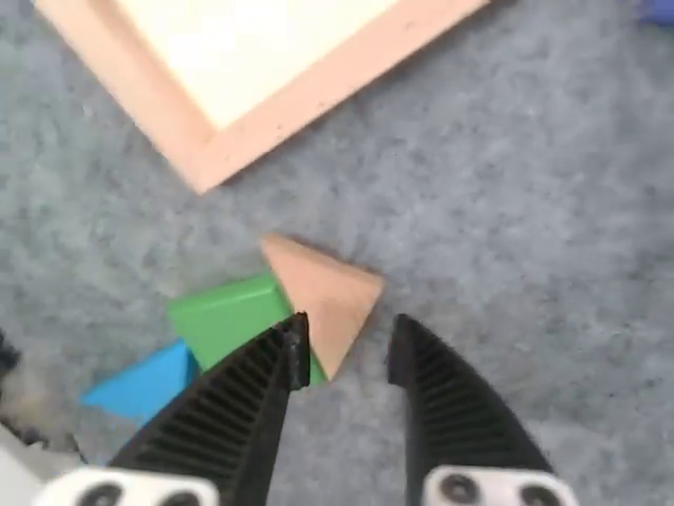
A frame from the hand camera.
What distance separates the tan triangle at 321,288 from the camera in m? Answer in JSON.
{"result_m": 0.134}

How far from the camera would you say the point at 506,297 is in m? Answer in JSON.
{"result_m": 0.135}

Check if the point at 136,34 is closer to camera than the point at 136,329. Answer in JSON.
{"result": true}

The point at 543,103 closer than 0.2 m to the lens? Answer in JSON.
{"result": true}

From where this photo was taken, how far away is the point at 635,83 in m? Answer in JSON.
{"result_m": 0.105}

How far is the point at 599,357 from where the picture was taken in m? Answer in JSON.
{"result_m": 0.142}

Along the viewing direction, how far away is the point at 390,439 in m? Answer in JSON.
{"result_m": 0.167}

